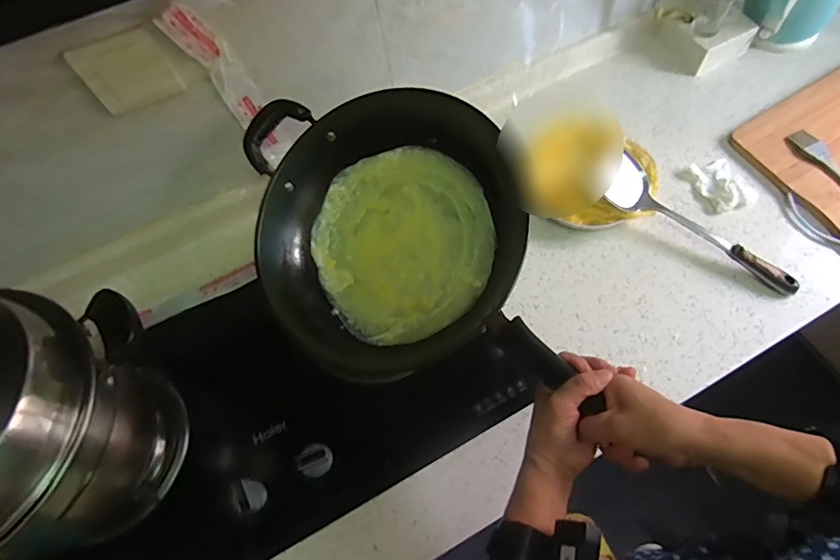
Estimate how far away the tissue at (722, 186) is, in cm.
79.9
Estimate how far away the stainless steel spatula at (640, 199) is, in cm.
73.4
